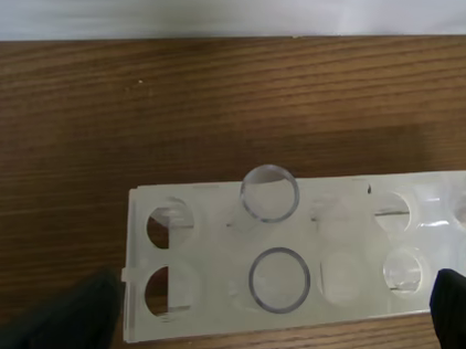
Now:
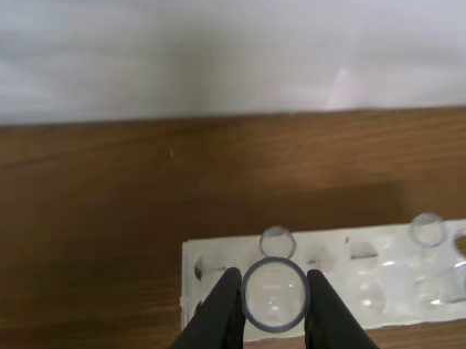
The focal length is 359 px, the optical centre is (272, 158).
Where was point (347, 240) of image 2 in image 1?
[369, 190]
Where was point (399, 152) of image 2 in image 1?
[425, 88]
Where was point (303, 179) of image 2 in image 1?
[306, 118]
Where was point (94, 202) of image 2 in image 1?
[39, 142]
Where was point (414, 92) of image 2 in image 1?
[449, 11]
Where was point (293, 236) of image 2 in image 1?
[296, 182]
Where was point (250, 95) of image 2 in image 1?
[240, 7]
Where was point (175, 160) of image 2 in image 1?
[143, 91]
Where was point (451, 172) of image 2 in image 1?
out of view
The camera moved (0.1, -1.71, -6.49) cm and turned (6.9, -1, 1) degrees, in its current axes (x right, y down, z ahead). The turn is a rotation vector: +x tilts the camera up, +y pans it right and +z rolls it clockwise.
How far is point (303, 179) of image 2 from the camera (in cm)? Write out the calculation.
Match in image 1: (306, 118)
Lens distortion: small
Corrected for the turn = (306, 118) rotated by (-6.9, 1, -1) degrees = (312, 161)
Shift in y = 161 - 179 = -18 px
Pixels from centre = 161 - 158 = 3 px
Depth = (focal length * move down - pixels from centre * move ahead) / shift = (359 * (-1.71) - 3 * (-6.49)) / (-18) = (-613.89 - (-19.47)) / (-18) = -594.42 / (-18) = 33.0 cm
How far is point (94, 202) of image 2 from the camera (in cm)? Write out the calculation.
Match in image 1: (39, 142)
Lens distortion: small
Corrected for the turn = (39, 142) rotated by (-6.9, 1, -1) degrees = (47, 189)
Shift in x = 47 - 94 = -47 px
Pixels from centre = 47 - 272 = -225 px
Depth = (focal length * move right - pixels from centre * move ahead) / shift = (359 * 0.1 - (-225) * (-6.49)) / (-47) = (35.9 - 1460.25) / (-47) = -1424.35 / (-47) = 30.3 cm
